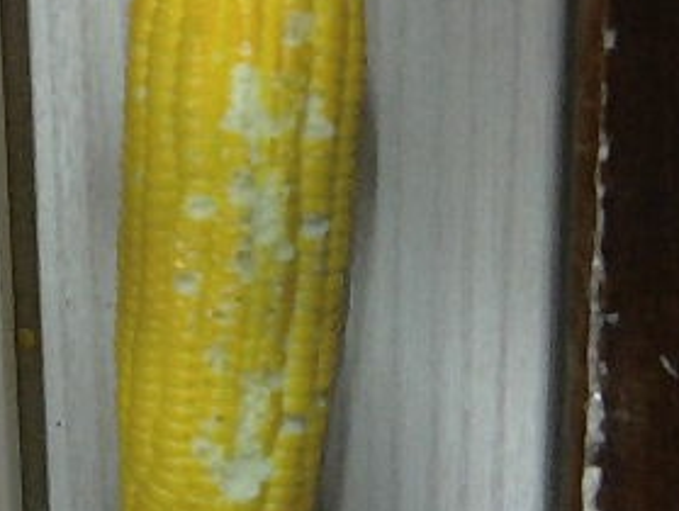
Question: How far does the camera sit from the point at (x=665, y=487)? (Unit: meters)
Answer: 0.204 m

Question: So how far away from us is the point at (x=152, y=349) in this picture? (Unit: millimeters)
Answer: 240 mm

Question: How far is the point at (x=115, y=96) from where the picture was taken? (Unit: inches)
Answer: 10.4 in

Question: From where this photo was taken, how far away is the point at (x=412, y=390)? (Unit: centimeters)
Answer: 28.9 cm

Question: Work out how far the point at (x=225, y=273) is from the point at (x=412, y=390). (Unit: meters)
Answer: 0.076 m

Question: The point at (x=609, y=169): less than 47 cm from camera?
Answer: Yes

